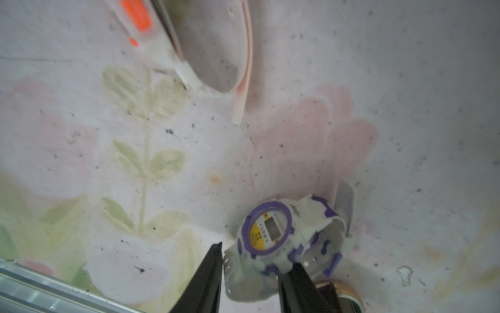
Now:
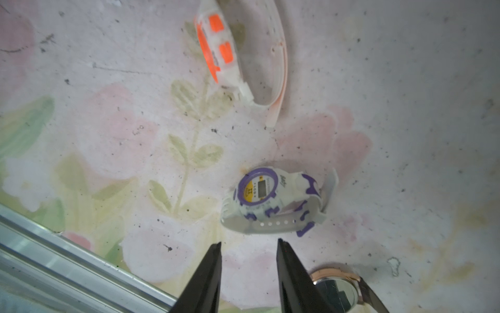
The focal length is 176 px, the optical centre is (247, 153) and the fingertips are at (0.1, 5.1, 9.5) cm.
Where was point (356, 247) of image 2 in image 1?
[360, 257]
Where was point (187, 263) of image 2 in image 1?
[164, 284]
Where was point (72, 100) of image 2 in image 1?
out of view
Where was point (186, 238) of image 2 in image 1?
[158, 258]
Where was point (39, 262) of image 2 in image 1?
out of view
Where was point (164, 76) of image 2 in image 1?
[91, 62]
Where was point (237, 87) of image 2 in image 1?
[173, 69]
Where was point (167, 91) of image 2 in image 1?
[98, 83]
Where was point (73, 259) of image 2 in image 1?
[37, 287]
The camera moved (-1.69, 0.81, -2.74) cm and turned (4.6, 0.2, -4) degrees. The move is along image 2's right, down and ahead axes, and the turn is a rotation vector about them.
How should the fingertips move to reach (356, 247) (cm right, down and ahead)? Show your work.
Match in image 1: (360, 257)
Lens distortion: small
Corrected for the turn = (360, 257) rotated by (-4.6, -0.2, 4) degrees = (357, 285)
Disparity in y = 285 − 247 = 38 px
Pixels from centre = 285 − 153 = 132 px
Depth = (focal length × move down − pixels from centre × move ahead) / disparity = (176 × 0.81 − 132 × (-2.74)) / 38 = (142.56 − (-361.68)) / 38 = 504.24 / 38 = 13.3 cm
Right of the camera ≈ 8.3 cm
Down from the camera ≈ 6.7 cm
From the fingertips = (right, down, depth) − fingertips = (8.3, 6.7, 13.3) − (0.1, 5.1, 9.5) = (8.2, 1.6, 3.8) cm
Would closing now pinch that exact spot? no
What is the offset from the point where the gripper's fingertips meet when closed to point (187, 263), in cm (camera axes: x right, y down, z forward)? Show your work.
Match in image 1: (164, 284)
Lens distortion: small
Corrected for the turn = (164, 284) rotated by (-4.6, -0.2, 4) degrees = (148, 301)
Disparity in x = 148 − 187 = -39 px
Pixels from centre = 148 − 247 = -99 px
Depth = (focal length × move right − pixels from centre × move ahead) / disparity = (176 × (-1.69) − (-99) × (-2.74)) / (-39) = (-297.44 − 271.26) / (-39) = -568.7 / (-39) = 14.6 cm
Right of the camera ≈ -5.0 cm
Down from the camera ≈ 8.5 cm
From the fingertips = (right, down, depth) − fingertips = (-5.0, 8.5, 14.6) − (0.1, 5.1, 9.5) = (-5.1, 3.4, 5.1) cm
Would closing now pinch that exact spot? no
